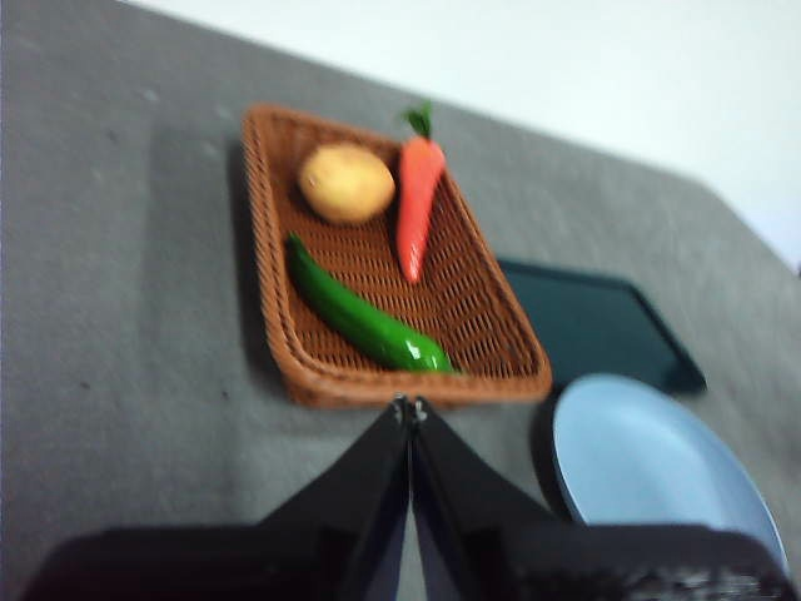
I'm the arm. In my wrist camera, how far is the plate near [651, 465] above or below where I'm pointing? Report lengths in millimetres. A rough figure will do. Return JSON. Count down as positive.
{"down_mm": 214}
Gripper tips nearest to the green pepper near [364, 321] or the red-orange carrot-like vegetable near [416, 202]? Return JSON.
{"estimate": "green pepper"}
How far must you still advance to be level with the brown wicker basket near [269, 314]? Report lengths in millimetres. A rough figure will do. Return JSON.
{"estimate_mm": 177}
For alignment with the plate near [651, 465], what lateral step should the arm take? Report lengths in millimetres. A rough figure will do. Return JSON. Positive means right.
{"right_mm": 195}
